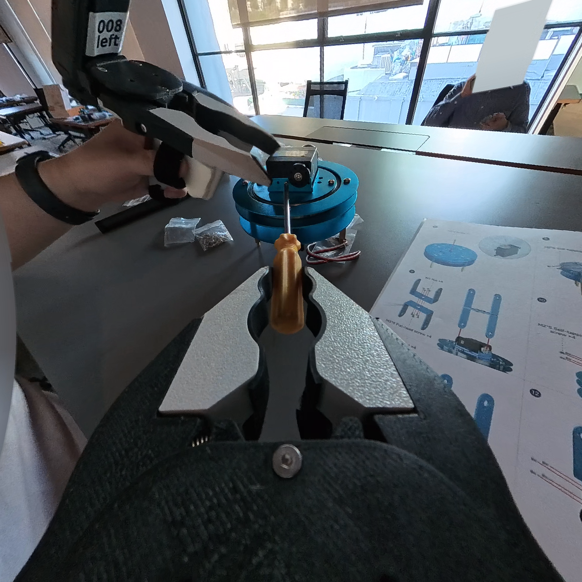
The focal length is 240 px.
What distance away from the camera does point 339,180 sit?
0.232m

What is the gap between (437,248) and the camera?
0.864 feet

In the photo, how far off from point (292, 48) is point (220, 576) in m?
4.518

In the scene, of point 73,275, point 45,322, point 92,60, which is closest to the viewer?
point 92,60

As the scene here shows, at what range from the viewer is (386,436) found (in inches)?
2.28

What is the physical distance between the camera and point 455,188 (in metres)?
0.351

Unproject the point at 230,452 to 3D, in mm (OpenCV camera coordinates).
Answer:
(-13, 34, 52)

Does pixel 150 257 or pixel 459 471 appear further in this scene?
pixel 150 257

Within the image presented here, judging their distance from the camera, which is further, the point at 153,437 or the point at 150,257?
the point at 150,257

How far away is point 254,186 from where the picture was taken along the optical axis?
0.235m

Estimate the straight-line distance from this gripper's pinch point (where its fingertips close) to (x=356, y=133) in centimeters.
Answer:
56.0

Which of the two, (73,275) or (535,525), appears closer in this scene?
(535,525)

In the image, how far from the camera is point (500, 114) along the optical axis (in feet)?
5.113

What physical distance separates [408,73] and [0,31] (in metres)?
6.430

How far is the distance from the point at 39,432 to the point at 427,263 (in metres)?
0.348

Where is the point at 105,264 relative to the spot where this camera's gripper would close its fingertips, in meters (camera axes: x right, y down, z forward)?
(-0.225, -0.019, 0.146)

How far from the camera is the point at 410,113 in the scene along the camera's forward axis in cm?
289.7

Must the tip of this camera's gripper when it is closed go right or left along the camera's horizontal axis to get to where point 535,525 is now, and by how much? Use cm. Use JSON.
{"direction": "right", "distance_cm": 11.6}

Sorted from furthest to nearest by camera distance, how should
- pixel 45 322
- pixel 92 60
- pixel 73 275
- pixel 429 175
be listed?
pixel 429 175 → pixel 73 275 → pixel 45 322 → pixel 92 60

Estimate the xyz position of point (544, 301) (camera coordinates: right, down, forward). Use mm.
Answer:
(201, 9, 193)

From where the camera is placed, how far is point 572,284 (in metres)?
0.198

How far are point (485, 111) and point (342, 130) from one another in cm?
170.5

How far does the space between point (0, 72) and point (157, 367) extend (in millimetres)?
8112

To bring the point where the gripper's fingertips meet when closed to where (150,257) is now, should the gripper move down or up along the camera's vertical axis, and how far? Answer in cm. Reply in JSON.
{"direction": "up", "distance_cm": 2.8}

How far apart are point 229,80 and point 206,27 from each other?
2.153 feet

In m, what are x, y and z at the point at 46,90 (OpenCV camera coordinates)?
(-3.273, -2.685, 3.270)

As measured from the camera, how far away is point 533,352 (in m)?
0.168
